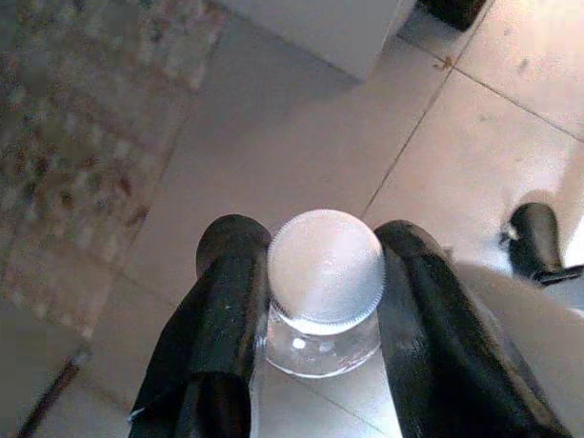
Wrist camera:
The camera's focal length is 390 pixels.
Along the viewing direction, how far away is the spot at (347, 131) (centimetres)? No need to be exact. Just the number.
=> 66
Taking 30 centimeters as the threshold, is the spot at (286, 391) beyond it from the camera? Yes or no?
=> Yes
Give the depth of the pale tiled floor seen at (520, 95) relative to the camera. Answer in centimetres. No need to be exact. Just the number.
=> 62
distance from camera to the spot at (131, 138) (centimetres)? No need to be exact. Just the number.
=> 71
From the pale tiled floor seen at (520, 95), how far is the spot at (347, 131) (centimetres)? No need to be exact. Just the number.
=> 28
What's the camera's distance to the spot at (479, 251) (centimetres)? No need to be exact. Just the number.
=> 65
